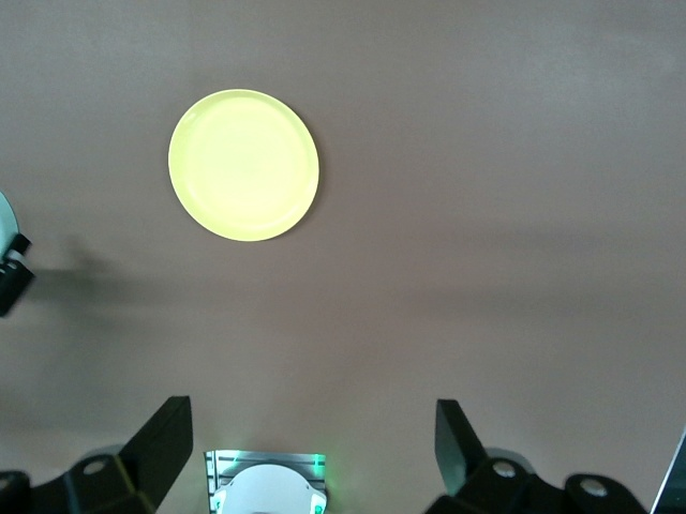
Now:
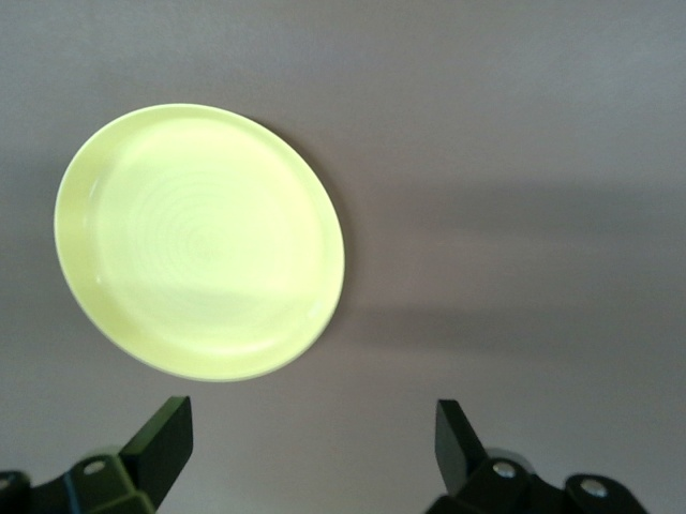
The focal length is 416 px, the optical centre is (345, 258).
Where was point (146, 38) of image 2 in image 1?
[228, 57]
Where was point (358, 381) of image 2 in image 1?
[335, 244]
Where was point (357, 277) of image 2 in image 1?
[333, 181]
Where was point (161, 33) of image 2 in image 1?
[235, 55]
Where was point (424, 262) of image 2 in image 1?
[368, 172]
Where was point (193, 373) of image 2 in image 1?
[244, 238]
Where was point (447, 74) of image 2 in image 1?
[374, 74]
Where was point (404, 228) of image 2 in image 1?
[357, 153]
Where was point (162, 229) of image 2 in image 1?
[230, 156]
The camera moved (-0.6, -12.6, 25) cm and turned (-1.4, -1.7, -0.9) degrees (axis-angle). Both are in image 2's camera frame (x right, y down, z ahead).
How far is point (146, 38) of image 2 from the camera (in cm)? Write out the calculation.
Same point in image 1: (228, 57)
Lens distortion: small
Corrected for the turn = (228, 57) rotated by (1.4, 1.7, 0.9) degrees = (243, 44)
Disparity in x = 243 − 146 = 97 px
Pixels from centre = 243 − 345 = -102 px
Depth = (focal length × move right − pixels from centre × move ahead) / disparity = (416 × (-0.6) − (-102) × 25) / 97 = (-249.6 − (-2550)) / 97 = 2300.4 / 97 = 23.7 cm
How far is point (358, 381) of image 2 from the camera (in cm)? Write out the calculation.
Same point in image 1: (335, 244)
Lens distortion: small
Corrected for the turn = (335, 244) rotated by (1.4, 1.7, 0.9) degrees = (348, 234)
Disparity in y = 234 − 381 = -147 px
Pixels from centre = 234 − 258 = -24 px
Depth = (focal length × move down − pixels from centre × move ahead) / disparity = (416 × (-12.6) − (-24) × 25) / (-147) = (-5241.6 − (-600)) / (-147) = -4641.6 / (-147) = 31.6 cm
